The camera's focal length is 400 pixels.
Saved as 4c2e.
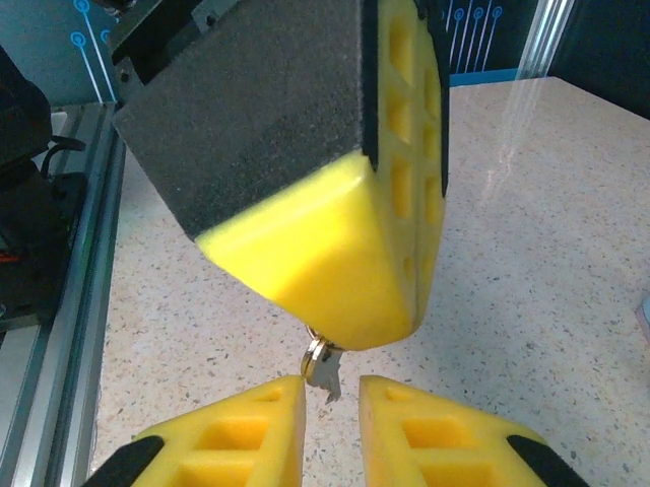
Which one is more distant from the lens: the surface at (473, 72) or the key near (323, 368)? The surface at (473, 72) is farther.
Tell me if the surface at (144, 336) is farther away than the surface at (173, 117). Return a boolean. True
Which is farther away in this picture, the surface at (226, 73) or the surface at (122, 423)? The surface at (122, 423) sits farther back.
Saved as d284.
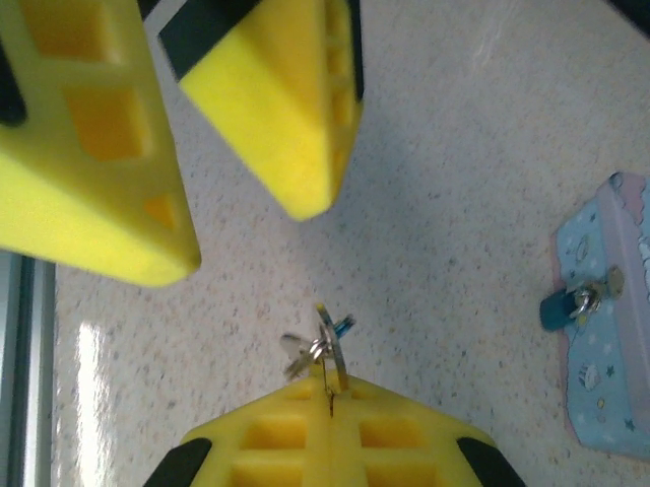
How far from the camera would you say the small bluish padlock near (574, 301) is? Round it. About 10 inches from the camera.
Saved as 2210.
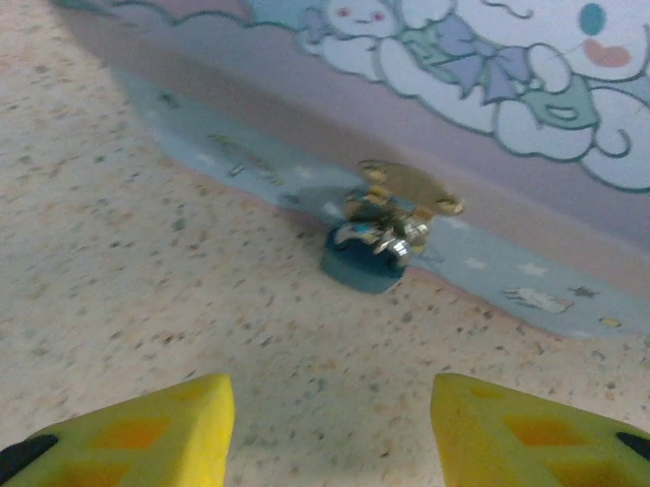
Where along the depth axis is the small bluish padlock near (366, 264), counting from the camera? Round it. Close to 4 inches.
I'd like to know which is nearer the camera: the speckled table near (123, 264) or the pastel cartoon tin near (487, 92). It's the pastel cartoon tin.
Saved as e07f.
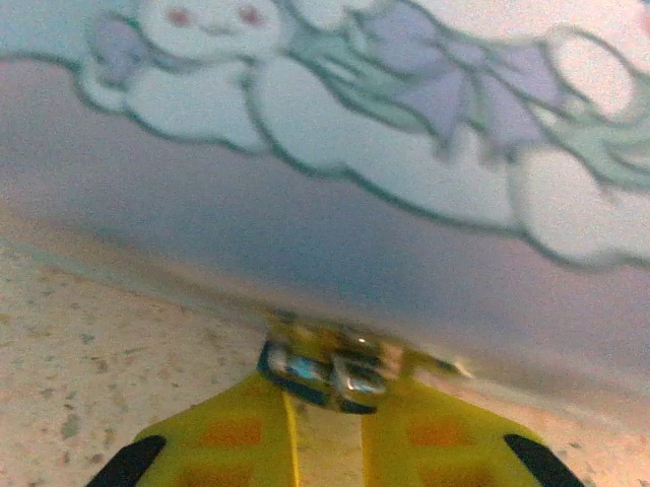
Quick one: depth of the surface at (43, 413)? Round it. Around 4 inches.
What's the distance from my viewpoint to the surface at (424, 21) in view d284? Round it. The depth is 19 inches.
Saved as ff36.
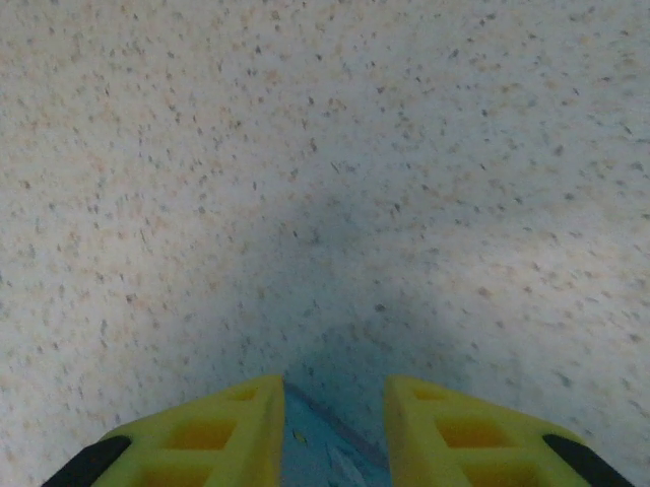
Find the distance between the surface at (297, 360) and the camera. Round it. Maybe 6 inches.
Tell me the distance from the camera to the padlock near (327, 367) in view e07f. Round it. The camera is 3 inches from the padlock near (327, 367) in view e07f.
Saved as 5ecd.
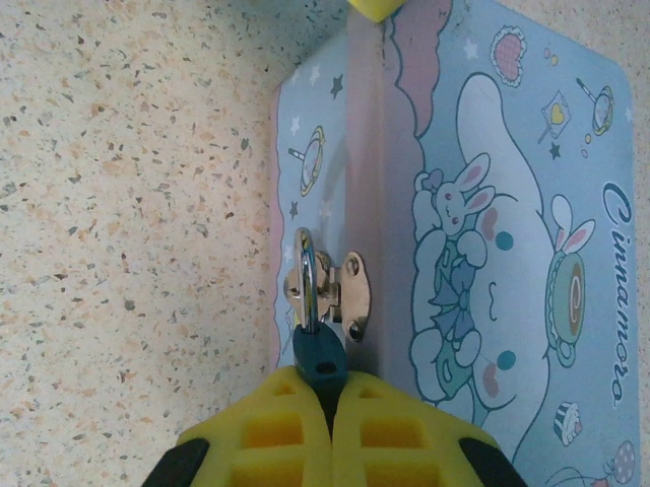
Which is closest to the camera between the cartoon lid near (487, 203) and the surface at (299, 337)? The surface at (299, 337) is closer to the camera.
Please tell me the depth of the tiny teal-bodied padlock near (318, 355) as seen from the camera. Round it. I'd estimate 3 inches.
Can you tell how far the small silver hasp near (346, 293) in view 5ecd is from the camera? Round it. Its depth is about 4 inches.
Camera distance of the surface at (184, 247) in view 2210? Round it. Maybe 5 inches.
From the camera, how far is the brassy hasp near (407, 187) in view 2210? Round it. 3 inches, roughly.
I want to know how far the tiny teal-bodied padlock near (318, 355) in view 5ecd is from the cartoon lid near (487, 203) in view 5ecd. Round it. Straight line: 3 inches.
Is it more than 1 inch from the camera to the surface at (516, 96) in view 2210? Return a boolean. True
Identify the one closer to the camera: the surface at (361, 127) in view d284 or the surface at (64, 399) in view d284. Pretty sure it's the surface at (64, 399) in view d284.
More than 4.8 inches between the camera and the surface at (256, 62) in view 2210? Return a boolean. False
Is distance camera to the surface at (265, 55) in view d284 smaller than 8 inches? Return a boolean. True
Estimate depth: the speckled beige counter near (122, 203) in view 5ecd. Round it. 5 inches from the camera.
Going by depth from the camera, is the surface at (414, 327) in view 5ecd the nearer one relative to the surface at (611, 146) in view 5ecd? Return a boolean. True
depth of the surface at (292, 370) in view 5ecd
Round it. Around 4 inches.
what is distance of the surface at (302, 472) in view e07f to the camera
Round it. That's 4 inches.
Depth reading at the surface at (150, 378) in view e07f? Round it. That's 4 inches.
